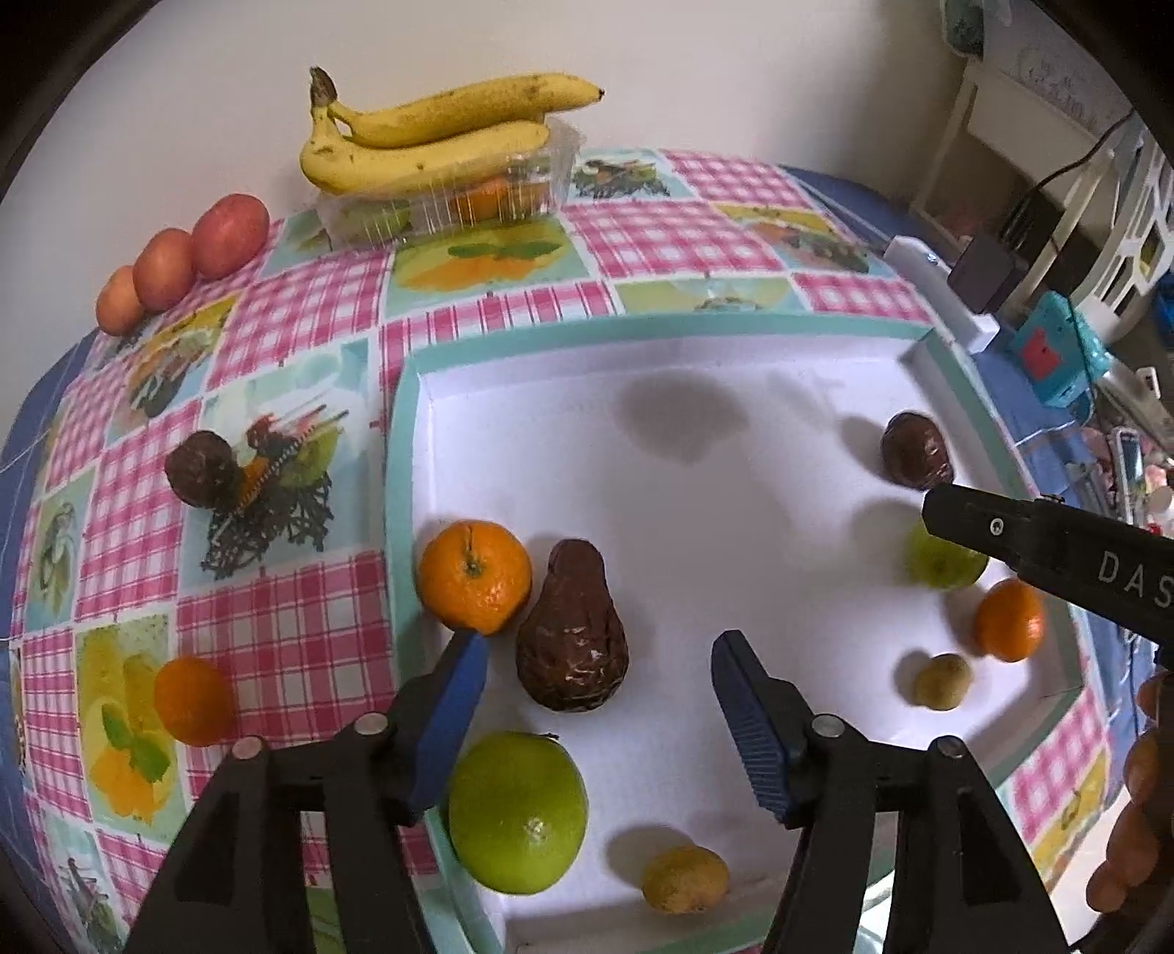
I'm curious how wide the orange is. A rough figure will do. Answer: Close to 3 centimeters.
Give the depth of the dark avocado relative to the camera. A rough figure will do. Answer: I'd say 12 centimeters.
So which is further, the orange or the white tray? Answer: The white tray, it's more distant.
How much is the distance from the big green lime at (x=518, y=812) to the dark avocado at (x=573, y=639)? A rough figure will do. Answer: I get 5 centimeters.
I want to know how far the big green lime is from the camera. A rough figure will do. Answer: 9 centimeters.
